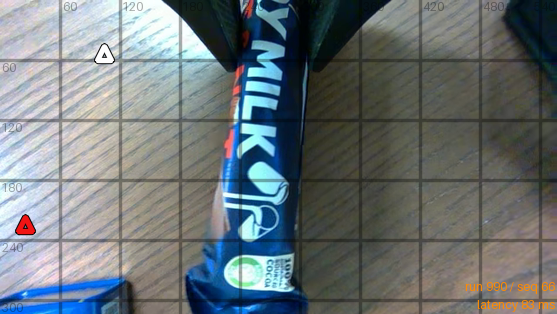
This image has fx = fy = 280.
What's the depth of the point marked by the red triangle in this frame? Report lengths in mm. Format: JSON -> {"value_mm": 99}
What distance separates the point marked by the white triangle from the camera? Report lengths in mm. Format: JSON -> {"value_mm": 103}
